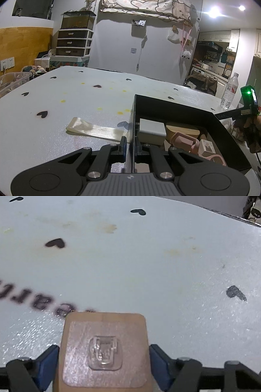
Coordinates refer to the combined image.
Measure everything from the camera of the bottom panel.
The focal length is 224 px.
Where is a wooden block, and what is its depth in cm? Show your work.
Position in the image: (103, 360)
Endpoints: (59, 358), (149, 361)
Size in the image = √((149 − 59)² + (361 − 358)²) = 90 px
Real size ≈ 5.1 cm
Distance = focal length × real size ÷ size in the image = 224 × 5.1 ÷ 90 = 12.7 cm
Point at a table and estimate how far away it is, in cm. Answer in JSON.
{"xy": [131, 265], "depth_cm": 25.9}
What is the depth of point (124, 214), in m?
0.366
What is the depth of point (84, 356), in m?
0.123
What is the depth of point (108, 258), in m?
0.267
